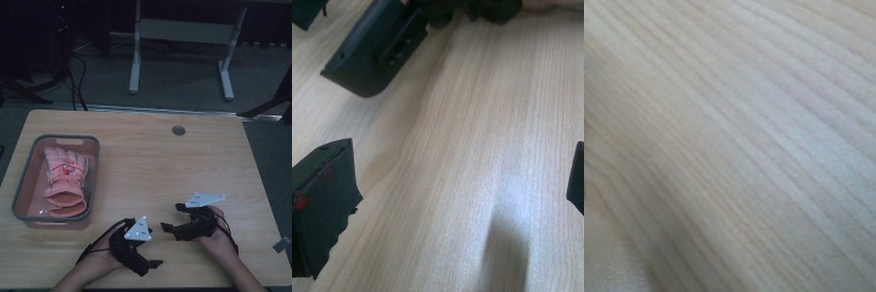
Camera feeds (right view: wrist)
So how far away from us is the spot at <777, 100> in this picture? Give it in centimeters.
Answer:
13.7 cm.
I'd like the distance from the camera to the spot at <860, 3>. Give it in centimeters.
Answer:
15.3 cm.
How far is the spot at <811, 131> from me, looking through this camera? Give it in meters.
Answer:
0.130 m.
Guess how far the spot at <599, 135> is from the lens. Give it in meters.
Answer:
0.141 m.
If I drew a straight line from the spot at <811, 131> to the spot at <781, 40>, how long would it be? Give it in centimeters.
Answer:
3.9 cm.
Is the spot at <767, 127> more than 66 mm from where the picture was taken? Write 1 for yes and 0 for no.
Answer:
1
